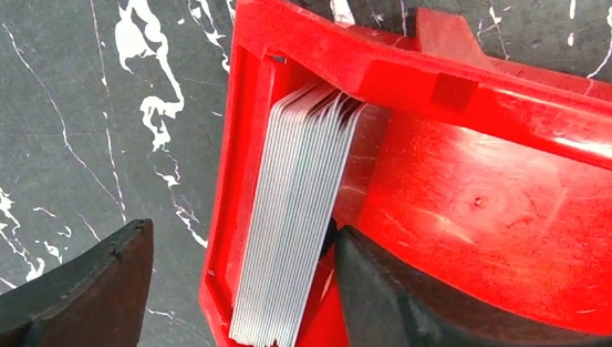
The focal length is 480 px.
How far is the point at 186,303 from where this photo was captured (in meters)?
0.232

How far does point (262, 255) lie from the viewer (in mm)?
140

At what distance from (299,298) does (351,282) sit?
0.023 m

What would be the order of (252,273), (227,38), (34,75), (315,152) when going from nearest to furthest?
(315,152) → (252,273) → (227,38) → (34,75)

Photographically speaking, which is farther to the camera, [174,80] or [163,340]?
[163,340]

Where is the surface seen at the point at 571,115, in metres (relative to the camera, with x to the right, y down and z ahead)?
(0.045, -0.010, 0.087)

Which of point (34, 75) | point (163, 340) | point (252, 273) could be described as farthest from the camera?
point (163, 340)

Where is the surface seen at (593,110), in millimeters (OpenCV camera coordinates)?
(49, -11, 87)

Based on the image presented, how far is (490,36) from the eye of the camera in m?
0.156

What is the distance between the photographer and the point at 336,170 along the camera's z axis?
4.95 inches

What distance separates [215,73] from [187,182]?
1.98 inches

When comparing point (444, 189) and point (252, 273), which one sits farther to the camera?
point (444, 189)

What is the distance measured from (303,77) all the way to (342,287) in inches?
2.39

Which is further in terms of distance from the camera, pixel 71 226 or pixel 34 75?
pixel 71 226

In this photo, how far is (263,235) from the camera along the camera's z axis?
0.451 feet

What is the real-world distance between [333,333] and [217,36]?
0.371ft

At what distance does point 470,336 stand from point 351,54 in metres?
0.056

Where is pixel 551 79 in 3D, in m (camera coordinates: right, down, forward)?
(0.074, -0.029, 0.155)

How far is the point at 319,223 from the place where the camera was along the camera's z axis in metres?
0.133

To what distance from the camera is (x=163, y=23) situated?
17.1 cm

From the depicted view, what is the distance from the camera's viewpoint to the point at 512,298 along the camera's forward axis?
190 mm

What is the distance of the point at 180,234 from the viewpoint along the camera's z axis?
0.214 m

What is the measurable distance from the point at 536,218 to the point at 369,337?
0.095m
